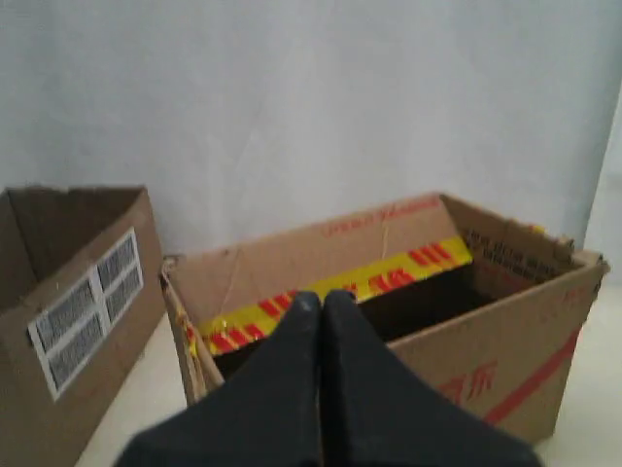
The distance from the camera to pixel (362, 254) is 41.5 centimeters.
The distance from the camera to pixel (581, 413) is 48.8 centimeters.
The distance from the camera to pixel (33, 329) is 38.3 centimeters.
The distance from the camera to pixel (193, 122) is 65.2 centimeters.
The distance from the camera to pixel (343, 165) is 66.3 centimeters.
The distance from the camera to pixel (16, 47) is 62.8 centimeters.
